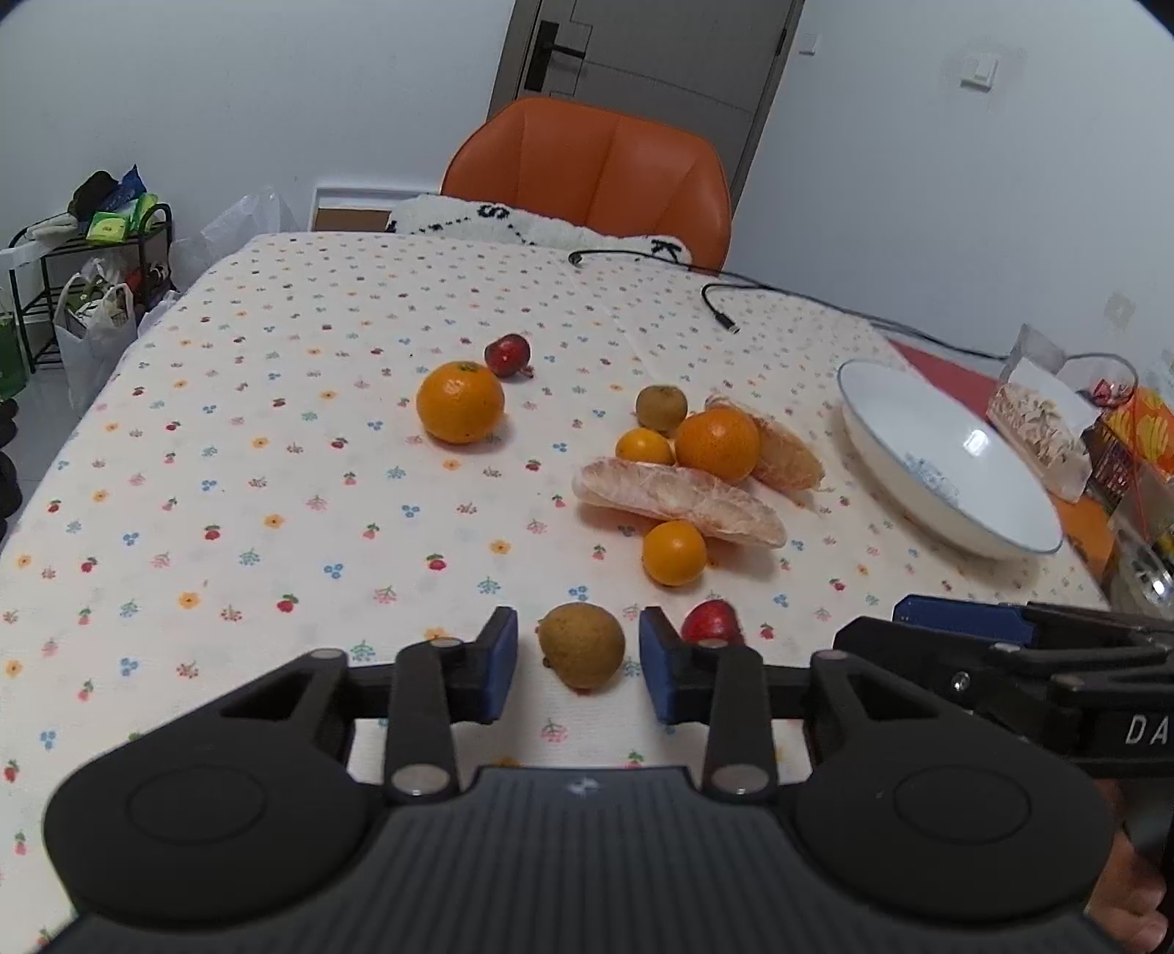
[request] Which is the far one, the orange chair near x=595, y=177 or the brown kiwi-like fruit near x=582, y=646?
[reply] orange chair
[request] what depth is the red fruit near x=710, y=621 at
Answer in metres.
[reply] 0.178
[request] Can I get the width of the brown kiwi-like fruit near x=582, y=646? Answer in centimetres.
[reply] 2.6
